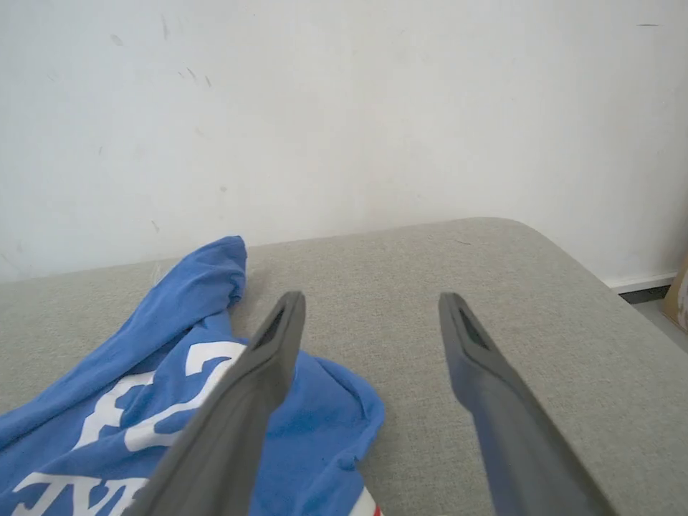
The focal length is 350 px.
**What depth would a depth sensor at the camera report for the spot at (239,155), in cm? Round it. Spell it out.**
fifty-four centimetres

**What depth would a depth sensor at the camera report for the spot at (13,440), in cm? Round it. Spell it out.**
twenty-four centimetres

**What depth would a depth sensor at the camera report for the spot at (666,344), in cm? Round it. Spell it out.**
twenty-eight centimetres

**What depth would a depth sensor at the camera report for the spot at (139,102), in cm? Round it. Spell it out.**
fifty centimetres

**What depth would a depth sensor at the camera report for the spot at (436,127), in cm? Round it. Spell it out.**
fifty-four centimetres

**What depth would a depth sensor at the camera report for the spot at (157,22), in cm? Round it. Spell it out.**
forty-five centimetres

**Can you measure the spot at (666,344) to the spot at (436,127), in cm? Round it. Spell it out.**
forty centimetres

